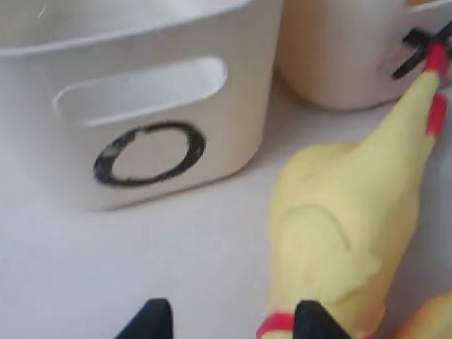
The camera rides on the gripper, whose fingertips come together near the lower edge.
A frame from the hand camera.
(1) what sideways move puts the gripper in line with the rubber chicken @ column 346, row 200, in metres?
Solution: Right: 0.051 m.
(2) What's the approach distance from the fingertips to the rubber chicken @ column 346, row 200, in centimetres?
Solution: 11.0 cm.
